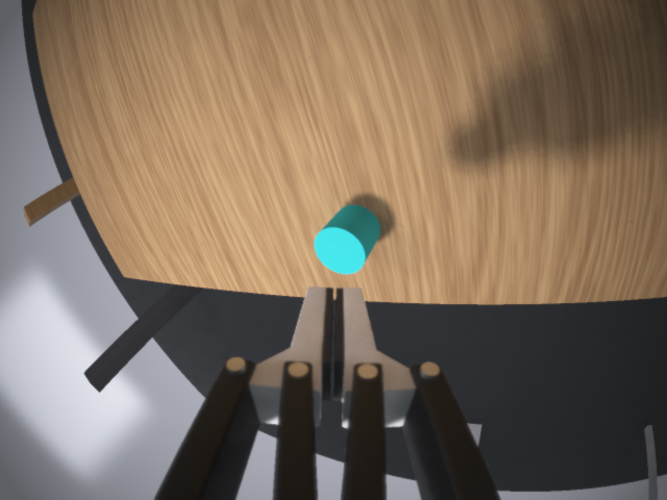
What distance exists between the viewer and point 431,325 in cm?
132.2

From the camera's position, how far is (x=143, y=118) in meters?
0.243

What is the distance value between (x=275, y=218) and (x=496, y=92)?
0.189 m

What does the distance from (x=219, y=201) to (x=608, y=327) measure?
1566mm

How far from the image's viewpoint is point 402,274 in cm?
21.7

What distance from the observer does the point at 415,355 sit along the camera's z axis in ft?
4.898

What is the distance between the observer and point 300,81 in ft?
0.544

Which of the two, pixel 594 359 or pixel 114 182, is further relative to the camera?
pixel 594 359

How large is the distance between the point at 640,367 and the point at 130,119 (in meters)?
2.173

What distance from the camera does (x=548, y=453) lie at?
5.128ft

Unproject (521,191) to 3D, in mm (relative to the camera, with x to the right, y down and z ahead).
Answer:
(112, -35, 146)

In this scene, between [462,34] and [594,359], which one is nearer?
[462,34]

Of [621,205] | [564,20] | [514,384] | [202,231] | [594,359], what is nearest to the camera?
[564,20]

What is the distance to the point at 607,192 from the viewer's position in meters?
0.117

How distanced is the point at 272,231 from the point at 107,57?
303 millimetres

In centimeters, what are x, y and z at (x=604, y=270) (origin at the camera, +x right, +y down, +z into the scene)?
(18.9, 1.4, 13.9)

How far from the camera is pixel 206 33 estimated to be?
0.544 feet
